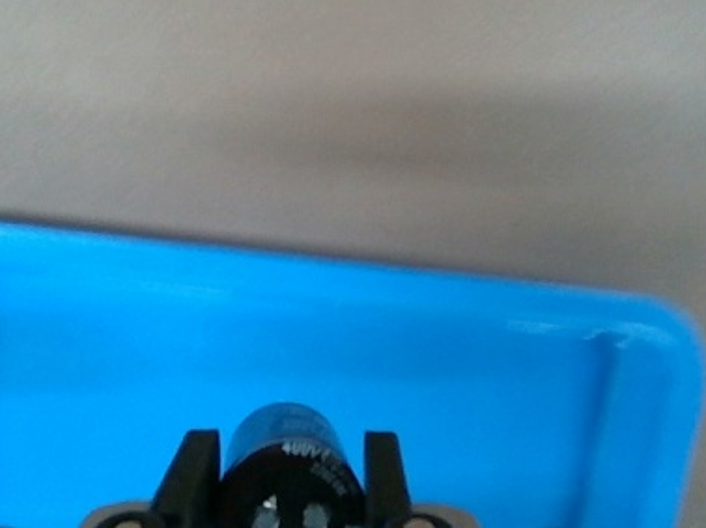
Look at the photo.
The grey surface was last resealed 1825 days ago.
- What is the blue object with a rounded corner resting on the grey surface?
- Tray
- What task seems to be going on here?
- Picking or placing a capacitor
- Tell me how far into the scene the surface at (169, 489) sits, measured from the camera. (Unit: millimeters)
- 135 mm
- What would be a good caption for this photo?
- A capacitor between black gripper fingers, with a blue tray on a grey surface behind it.
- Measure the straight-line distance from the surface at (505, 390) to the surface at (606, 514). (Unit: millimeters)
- 70 mm
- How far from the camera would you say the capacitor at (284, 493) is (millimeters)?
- 144 mm
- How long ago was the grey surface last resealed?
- It was last resealed 1825 days ago.
